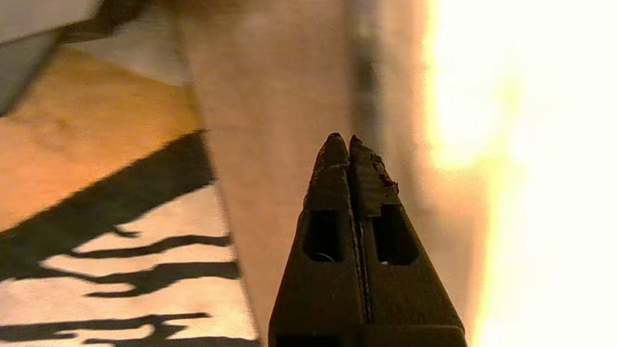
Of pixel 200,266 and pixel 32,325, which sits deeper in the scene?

pixel 32,325

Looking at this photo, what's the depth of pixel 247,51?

19.0 inches

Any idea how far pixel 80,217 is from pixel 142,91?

10.3 inches

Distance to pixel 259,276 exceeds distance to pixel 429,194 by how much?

4.0 inches

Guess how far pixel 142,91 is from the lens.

20.0 inches

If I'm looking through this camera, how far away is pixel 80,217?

23.9 inches

